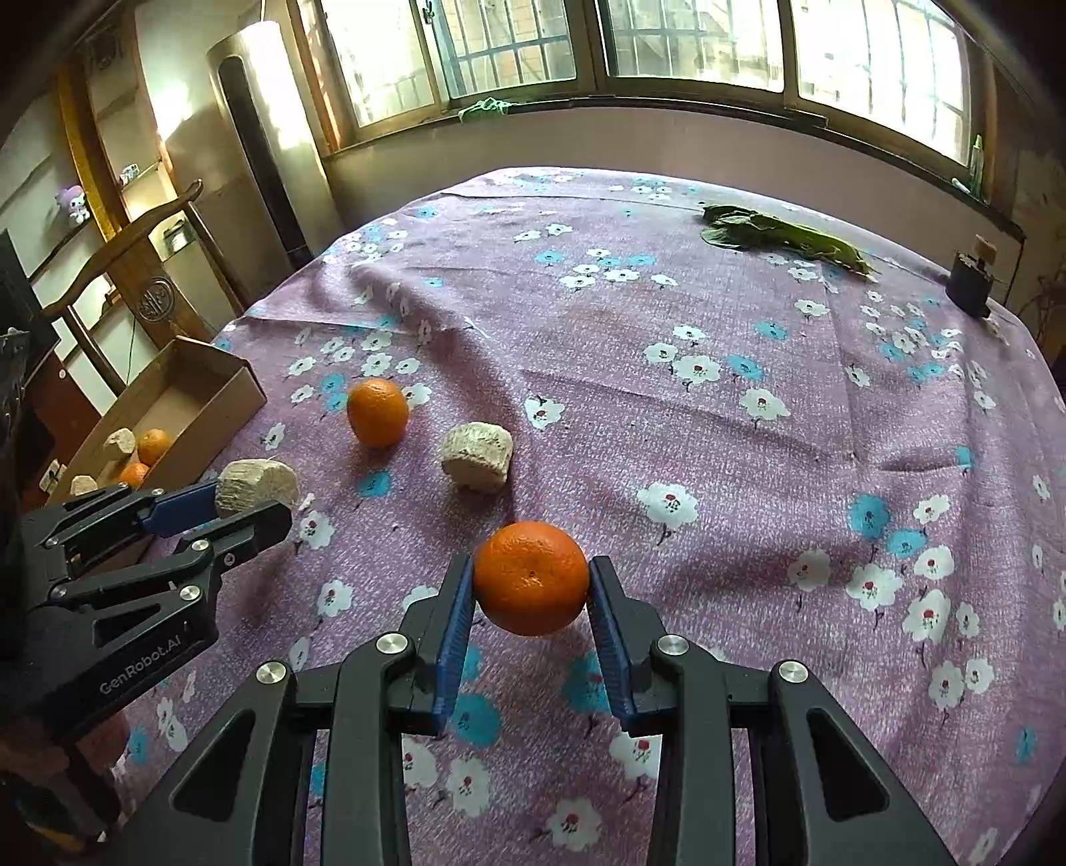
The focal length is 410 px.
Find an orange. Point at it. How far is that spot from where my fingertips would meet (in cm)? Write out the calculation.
Where the fingertips would meet: pixel (530, 572), depth ≈ 12.9 cm
Orange: pixel (530, 577), depth ≈ 10.5 cm
Forward = object depth - fingertip depth = 10.5 - 12.9 = -2.4 cm
Right of the fingertips ≈ 0.0 cm
Down from the fingertips ≈ -0.6 cm
Total distance = sqrt(forward^2 + right^2 + down^2) = sqrt((-2.4)^2 + 0.0^2 + (-0.6)^2) = 2.5 cm
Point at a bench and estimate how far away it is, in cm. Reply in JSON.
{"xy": [733, 414], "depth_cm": 18.8}
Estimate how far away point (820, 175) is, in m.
0.654
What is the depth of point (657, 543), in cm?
15.4
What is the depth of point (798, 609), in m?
0.126
